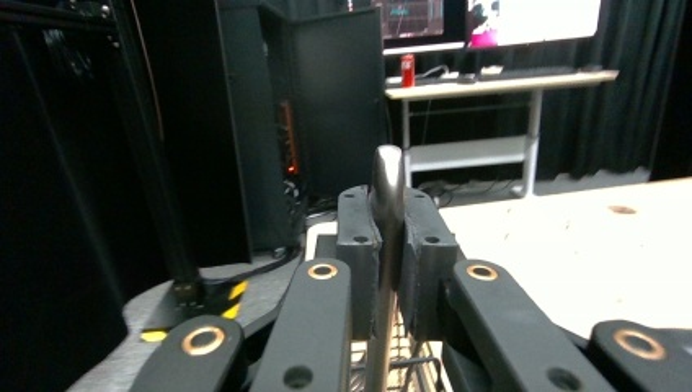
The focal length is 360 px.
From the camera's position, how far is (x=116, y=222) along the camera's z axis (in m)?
1.16

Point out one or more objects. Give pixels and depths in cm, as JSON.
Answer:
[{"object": "utensil", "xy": [387, 169], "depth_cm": 9.2}]

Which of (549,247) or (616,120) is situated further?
(616,120)

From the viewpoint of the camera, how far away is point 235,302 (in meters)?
1.45

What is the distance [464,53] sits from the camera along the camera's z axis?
199.6 centimetres

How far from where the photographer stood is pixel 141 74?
1139mm

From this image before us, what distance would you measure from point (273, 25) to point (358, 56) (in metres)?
0.46

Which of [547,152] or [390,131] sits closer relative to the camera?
[390,131]

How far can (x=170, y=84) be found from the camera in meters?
1.21

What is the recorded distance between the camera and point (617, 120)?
2271 millimetres

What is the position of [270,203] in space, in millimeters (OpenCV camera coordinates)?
(-351, 27, 1619)

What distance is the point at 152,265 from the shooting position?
1324 millimetres

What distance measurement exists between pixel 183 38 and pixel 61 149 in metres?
0.51

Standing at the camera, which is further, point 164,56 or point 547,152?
point 547,152

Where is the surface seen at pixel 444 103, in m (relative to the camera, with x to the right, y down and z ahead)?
(0.581, -0.557, 2.106)

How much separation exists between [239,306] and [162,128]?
2.449ft

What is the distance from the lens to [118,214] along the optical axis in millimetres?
1165

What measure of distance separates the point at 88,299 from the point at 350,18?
4.864 ft
